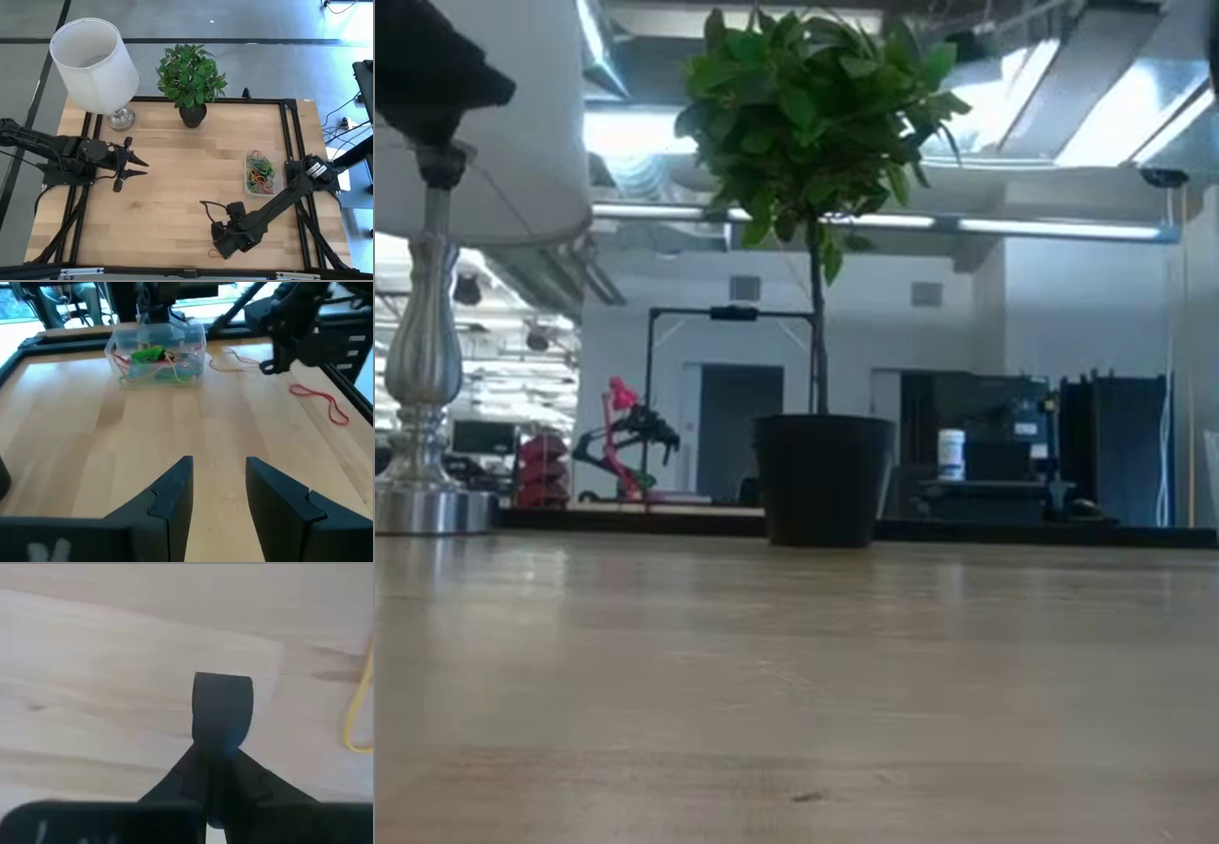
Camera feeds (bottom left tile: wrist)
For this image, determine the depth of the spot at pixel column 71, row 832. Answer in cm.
It's roughly 3.7 cm from the lens.

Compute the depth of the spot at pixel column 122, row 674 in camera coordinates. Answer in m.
Close to 0.145 m.

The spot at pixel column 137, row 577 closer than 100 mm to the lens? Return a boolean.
False

